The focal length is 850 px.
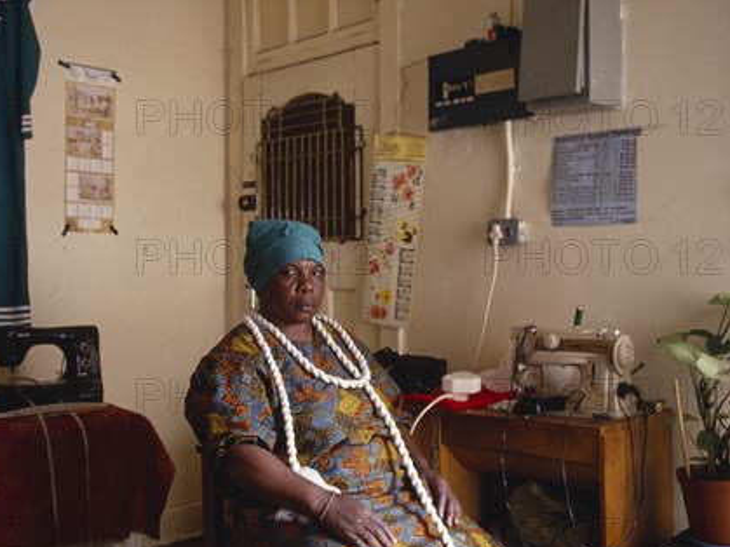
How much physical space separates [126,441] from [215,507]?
1.87ft

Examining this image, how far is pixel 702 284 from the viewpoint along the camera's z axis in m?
2.54

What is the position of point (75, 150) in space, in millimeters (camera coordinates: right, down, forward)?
(-1153, -491, 3340)

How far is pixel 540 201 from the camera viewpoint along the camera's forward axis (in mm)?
2873

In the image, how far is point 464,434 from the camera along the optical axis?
8.19ft

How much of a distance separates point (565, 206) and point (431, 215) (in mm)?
531

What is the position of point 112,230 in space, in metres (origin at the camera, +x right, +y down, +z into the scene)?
(-1.04, -0.18, 3.46)

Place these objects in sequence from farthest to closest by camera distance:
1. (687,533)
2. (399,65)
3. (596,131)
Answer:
(399,65)
(596,131)
(687,533)

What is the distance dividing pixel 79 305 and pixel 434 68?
1657 mm

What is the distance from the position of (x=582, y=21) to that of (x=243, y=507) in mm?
1697

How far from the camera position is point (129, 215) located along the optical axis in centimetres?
353

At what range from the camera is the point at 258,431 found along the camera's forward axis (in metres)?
1.89

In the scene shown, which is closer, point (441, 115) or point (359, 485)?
point (359, 485)

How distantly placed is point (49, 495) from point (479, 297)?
1.57 metres

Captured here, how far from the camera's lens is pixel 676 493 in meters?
2.58

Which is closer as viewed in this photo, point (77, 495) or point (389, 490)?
point (389, 490)

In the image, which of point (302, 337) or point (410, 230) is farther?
point (410, 230)

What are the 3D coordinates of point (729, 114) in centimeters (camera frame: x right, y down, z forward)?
(103, -45, 251)

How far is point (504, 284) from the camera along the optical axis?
2960 millimetres

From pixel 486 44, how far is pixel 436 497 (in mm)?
1600

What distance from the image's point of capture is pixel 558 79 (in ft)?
8.57

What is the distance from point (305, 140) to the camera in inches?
142

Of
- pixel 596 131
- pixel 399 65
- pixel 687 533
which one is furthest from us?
pixel 399 65
